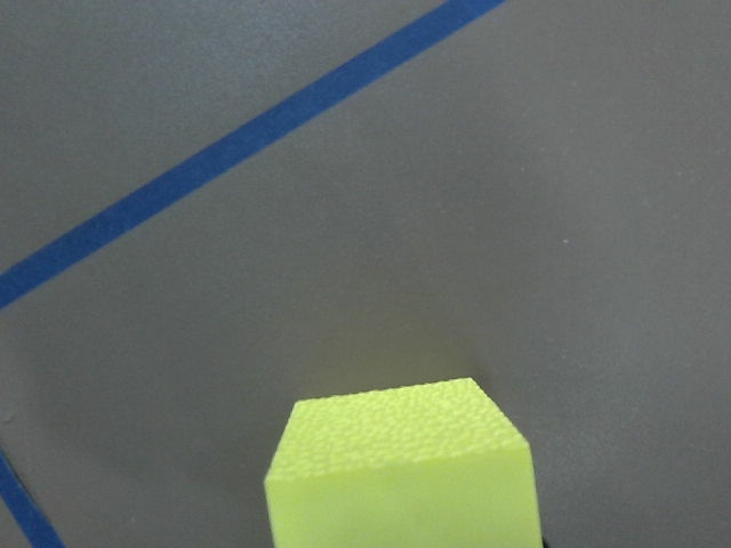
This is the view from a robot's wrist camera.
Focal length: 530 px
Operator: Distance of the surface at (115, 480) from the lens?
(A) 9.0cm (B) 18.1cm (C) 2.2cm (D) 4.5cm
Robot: B
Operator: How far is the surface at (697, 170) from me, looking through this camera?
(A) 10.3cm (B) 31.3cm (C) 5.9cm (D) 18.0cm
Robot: D
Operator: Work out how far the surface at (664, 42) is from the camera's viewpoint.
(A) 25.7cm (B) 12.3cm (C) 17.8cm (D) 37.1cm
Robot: C
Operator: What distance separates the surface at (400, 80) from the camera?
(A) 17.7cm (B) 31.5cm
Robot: A
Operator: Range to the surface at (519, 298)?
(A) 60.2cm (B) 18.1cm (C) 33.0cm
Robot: B
